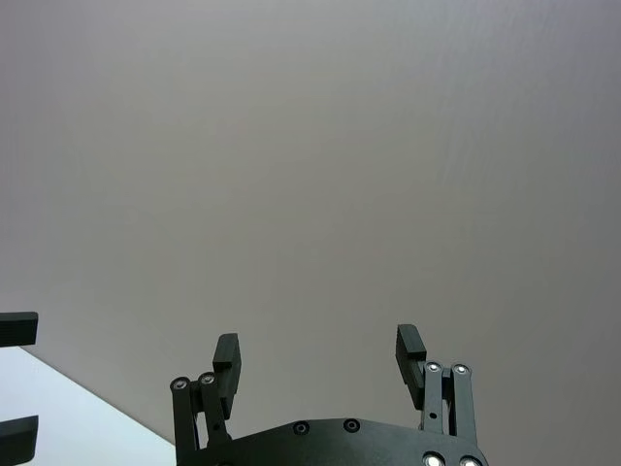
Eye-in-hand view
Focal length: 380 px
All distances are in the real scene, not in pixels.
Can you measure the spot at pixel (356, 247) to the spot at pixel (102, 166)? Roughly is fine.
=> roughly 0.33 m
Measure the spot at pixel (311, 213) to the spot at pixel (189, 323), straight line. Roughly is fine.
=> 0.18 m or so.
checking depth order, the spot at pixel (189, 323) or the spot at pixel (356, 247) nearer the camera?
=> The nearer one is the spot at pixel (356, 247).
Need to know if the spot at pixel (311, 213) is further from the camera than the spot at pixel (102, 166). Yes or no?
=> no
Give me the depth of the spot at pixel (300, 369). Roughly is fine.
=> It's 0.35 m away.
